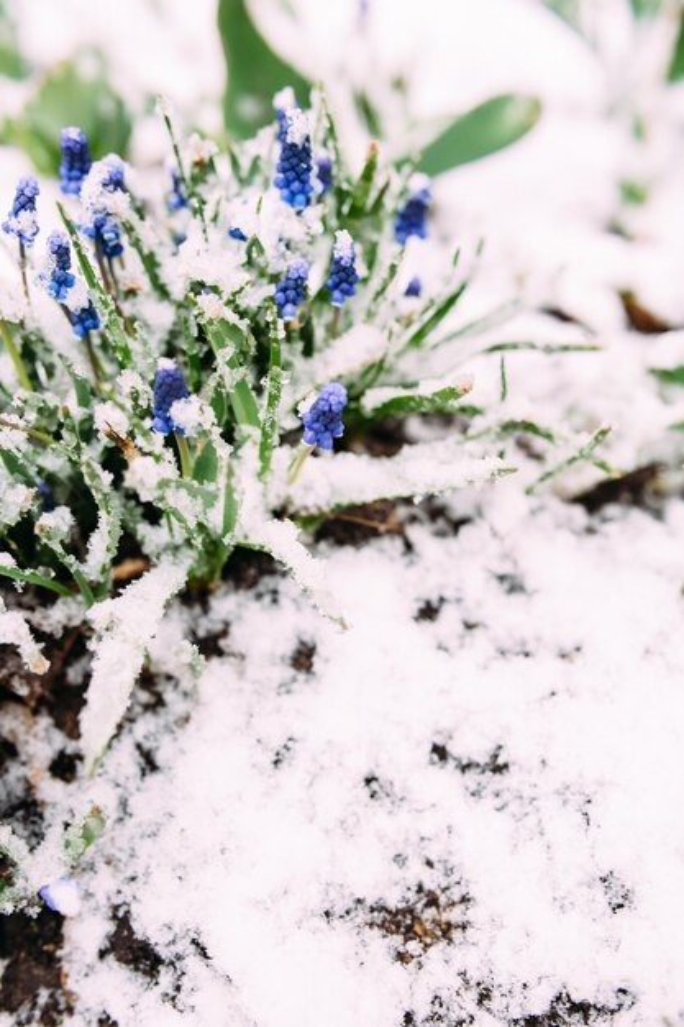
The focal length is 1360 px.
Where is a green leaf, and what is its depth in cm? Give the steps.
Location: (271, 401)
Edge pixels: (264, 479), (274, 314)
Apparent size = √((274 − 264)² + (479 − 314)²) = 165 px
Physical size ≈ 7.5 cm
Distance = focal length × physical size / apparent size = 1360 × 7.5 / 165 = 61.8 cm
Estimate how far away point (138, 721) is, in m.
0.656
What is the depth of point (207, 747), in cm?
64.4
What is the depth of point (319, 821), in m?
0.623
